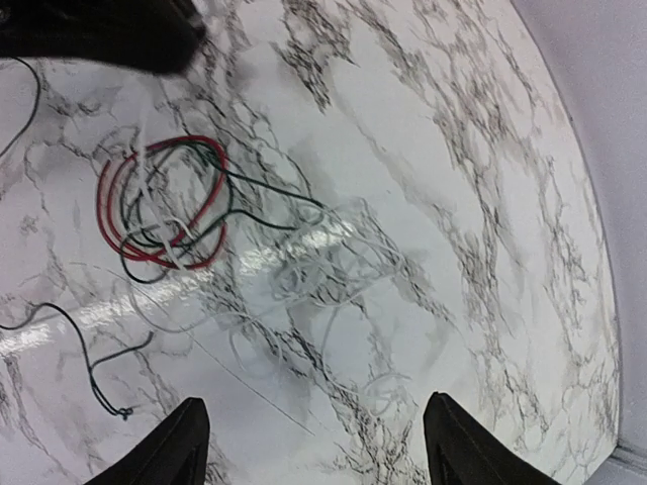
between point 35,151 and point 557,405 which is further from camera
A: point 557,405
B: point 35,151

A

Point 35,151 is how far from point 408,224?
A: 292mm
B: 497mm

A

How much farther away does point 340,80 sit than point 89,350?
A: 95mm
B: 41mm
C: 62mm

C

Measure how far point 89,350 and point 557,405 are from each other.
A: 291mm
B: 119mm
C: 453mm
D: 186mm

C

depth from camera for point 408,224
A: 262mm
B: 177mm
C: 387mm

A

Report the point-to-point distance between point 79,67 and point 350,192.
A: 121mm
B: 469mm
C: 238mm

C

